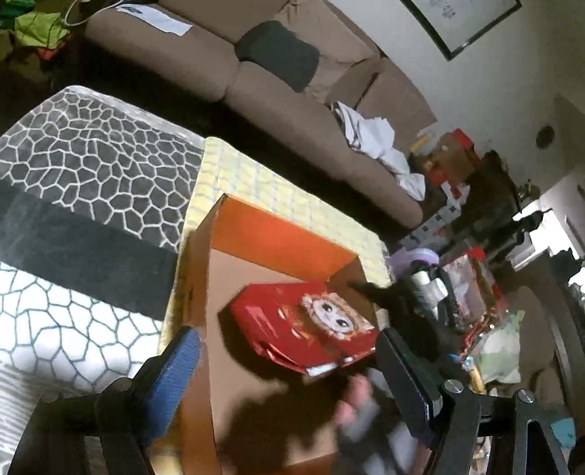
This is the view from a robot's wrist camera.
- deeper of the open orange cardboard box near 277,236 and the red packet near 309,328: the open orange cardboard box
- sensor-to-yellow checked cloth near 250,176 distance: 475mm
- point 252,359 observed depth: 281mm
- farther object (point 140,142 | point 506,163): point 506,163
- point-to-point distance the red packet near 309,328–the open orange cardboard box near 277,236: 117mm
